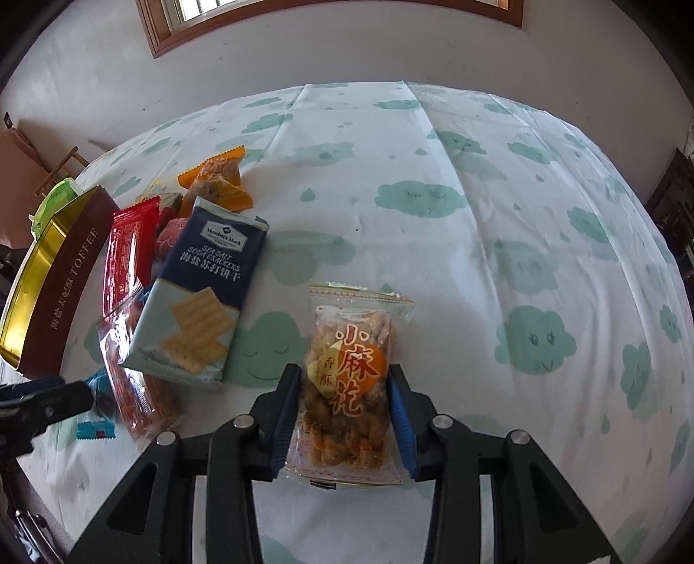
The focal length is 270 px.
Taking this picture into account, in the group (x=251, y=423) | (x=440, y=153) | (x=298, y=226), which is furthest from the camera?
(x=440, y=153)

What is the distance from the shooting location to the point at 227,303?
0.460 ft

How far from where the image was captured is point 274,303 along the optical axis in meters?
0.153

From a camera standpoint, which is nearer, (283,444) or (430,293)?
(283,444)

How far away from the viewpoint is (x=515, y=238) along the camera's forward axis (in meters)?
0.163

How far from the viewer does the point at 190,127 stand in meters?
0.335

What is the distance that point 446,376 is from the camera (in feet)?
0.409

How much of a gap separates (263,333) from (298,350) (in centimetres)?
2.4

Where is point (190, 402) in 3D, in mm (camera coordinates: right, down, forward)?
(-86, 59, 127)

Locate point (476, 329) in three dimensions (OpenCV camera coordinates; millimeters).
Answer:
(75, 17, 135)

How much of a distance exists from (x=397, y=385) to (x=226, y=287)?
10.6 centimetres

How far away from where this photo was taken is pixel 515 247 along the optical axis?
15.9 cm

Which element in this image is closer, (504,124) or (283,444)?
(283,444)

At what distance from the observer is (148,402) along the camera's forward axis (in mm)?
109

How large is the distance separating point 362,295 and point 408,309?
0.026 m

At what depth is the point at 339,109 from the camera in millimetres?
285

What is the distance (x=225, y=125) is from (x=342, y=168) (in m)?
0.243
